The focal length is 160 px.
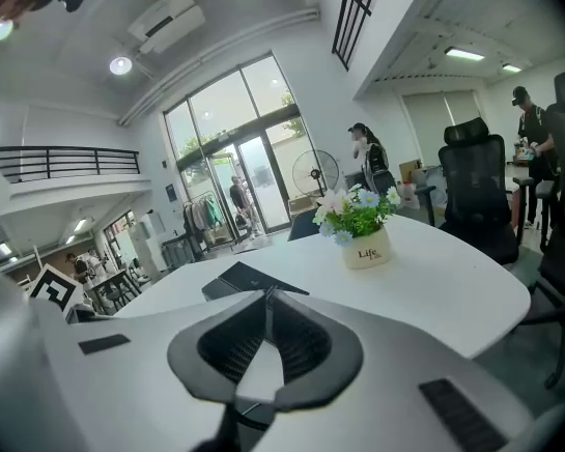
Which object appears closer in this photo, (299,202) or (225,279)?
(225,279)

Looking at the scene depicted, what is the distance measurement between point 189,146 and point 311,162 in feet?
10.733

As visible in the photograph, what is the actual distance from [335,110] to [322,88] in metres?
0.579

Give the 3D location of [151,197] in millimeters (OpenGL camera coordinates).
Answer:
(-3786, 789, -3648)

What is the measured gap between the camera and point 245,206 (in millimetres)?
3745

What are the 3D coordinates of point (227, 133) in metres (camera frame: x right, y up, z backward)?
(-1.296, 2.217, -3.242)

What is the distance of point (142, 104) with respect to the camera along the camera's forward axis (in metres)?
2.627

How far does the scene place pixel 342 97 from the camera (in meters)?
2.637

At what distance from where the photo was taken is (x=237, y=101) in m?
3.109

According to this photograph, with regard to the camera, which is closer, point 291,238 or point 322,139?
point 291,238

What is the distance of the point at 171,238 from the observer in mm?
3850

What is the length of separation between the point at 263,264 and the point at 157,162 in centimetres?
481.5

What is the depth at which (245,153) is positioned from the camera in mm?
3459

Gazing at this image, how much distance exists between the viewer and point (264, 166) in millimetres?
3482

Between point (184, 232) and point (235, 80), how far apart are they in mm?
4285

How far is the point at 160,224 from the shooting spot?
3756 mm

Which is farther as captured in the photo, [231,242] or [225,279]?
[231,242]

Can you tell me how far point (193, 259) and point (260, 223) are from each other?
1886 mm

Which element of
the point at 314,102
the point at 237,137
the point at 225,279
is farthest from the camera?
the point at 237,137

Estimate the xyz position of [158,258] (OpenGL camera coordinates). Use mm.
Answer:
(-3453, -968, -3612)

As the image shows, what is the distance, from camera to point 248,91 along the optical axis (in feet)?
9.866

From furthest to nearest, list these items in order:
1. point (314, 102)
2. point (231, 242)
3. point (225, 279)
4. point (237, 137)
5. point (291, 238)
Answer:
point (231, 242), point (237, 137), point (314, 102), point (291, 238), point (225, 279)

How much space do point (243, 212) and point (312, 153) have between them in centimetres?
212.3
